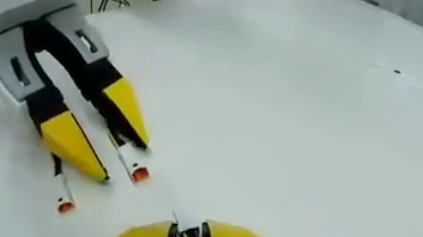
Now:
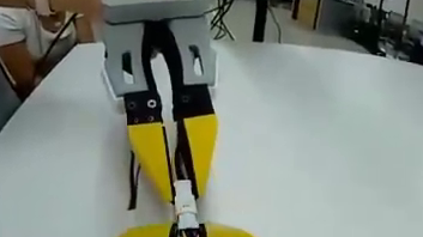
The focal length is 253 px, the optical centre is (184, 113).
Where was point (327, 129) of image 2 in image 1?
[244, 53]
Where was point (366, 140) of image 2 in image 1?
[287, 54]
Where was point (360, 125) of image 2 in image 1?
[277, 43]
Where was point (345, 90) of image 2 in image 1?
[254, 19]
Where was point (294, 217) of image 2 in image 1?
[233, 135]
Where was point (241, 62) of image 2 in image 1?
[145, 22]
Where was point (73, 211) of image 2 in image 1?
[3, 201]
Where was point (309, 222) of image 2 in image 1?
[252, 135]
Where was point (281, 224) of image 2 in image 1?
[221, 145]
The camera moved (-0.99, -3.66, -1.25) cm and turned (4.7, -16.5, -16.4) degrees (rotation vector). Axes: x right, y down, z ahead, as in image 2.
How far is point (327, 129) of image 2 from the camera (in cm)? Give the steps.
Match in image 1: (244, 53)
Lens distortion: too large to triangulate
Depth by eye ≈ 27.9 cm
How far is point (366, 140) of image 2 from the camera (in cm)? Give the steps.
Match in image 1: (287, 54)
Lens distortion: too large to triangulate
Depth by eye ≈ 25.9 cm
